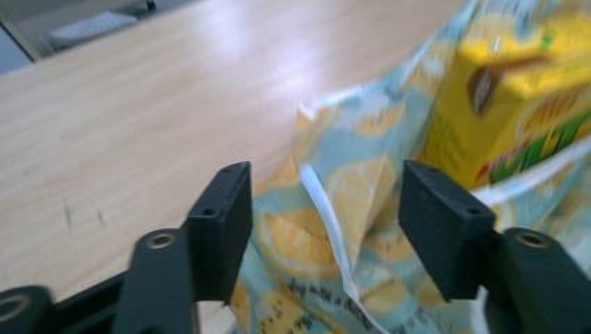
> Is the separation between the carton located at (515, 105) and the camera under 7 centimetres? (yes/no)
no
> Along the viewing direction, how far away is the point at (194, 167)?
25 centimetres
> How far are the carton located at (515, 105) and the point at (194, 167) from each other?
21 centimetres
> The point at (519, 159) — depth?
14 centimetres
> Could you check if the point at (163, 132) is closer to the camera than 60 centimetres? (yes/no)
yes
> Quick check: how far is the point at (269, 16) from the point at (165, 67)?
16 centimetres
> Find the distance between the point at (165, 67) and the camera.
35 centimetres
